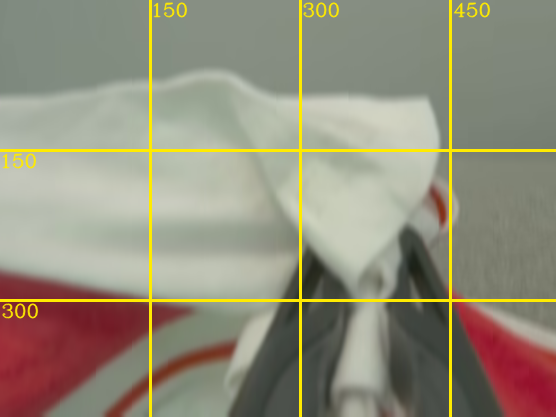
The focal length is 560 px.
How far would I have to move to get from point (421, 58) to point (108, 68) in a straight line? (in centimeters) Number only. 37.3
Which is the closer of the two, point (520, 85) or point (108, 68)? point (520, 85)
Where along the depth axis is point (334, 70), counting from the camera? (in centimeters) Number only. 61.0
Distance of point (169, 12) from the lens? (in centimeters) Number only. 62.9
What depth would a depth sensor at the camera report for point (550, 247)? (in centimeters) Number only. 23.4
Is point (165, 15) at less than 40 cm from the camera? No.
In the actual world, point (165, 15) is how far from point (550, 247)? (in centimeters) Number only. 52.0
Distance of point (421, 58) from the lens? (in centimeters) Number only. 57.2
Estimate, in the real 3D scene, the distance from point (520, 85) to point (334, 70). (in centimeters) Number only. 20.0
